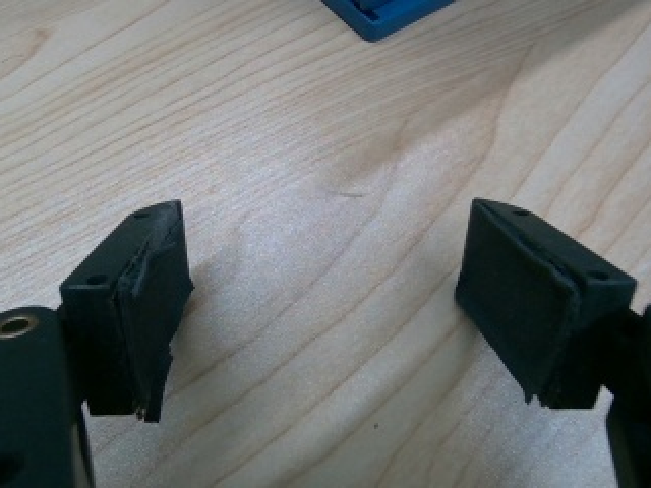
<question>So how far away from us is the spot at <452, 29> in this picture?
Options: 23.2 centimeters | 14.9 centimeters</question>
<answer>14.9 centimeters</answer>
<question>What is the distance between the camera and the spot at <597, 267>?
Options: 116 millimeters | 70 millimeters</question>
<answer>70 millimeters</answer>
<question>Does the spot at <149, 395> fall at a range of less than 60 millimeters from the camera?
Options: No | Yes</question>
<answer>No</answer>
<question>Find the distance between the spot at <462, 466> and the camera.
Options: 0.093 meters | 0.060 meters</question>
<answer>0.093 meters</answer>
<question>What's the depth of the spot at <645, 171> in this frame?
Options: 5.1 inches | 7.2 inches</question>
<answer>5.1 inches</answer>
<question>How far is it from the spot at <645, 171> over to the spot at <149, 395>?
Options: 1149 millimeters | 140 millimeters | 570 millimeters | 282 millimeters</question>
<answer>140 millimeters</answer>
